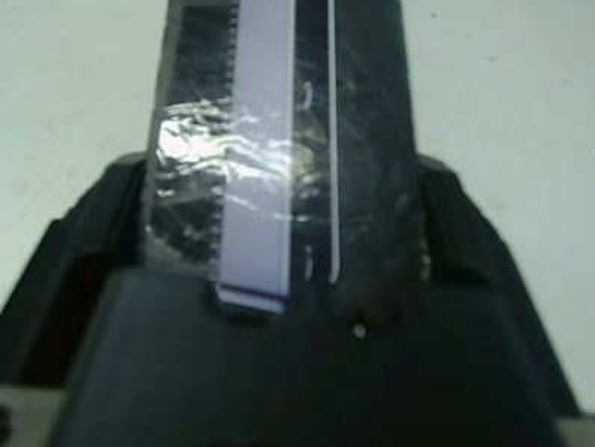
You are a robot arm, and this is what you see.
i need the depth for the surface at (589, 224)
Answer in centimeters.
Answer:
approximately 17.1 cm
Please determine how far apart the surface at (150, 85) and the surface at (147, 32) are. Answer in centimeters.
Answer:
approximately 2.4 cm
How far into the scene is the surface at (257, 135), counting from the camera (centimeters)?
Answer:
approximately 9.0 cm
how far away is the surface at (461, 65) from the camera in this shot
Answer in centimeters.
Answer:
approximately 19.1 cm
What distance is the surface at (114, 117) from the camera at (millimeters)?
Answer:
approximately 127 mm
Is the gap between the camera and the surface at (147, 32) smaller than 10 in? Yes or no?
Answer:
yes
